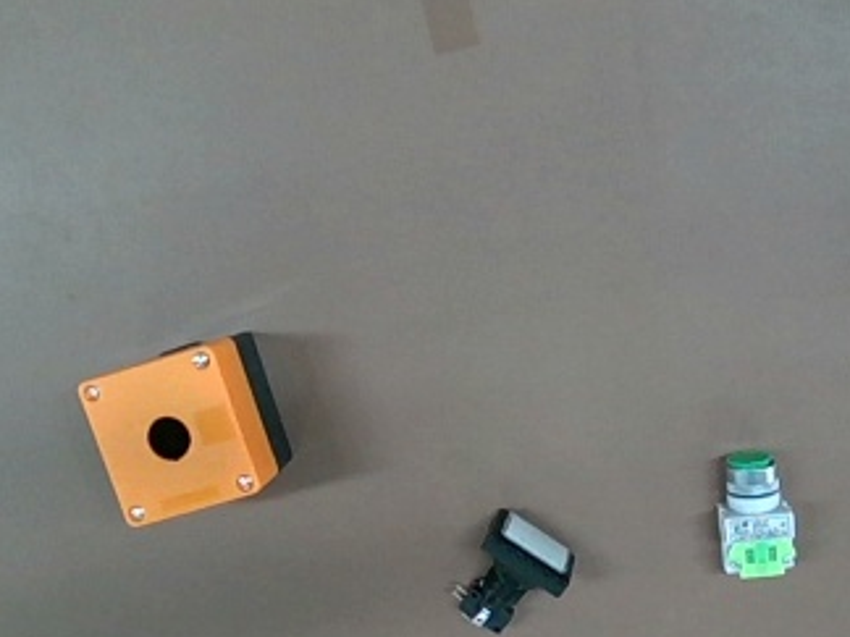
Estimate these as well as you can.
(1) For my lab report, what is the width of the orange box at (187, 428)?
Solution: 87 millimeters wide.
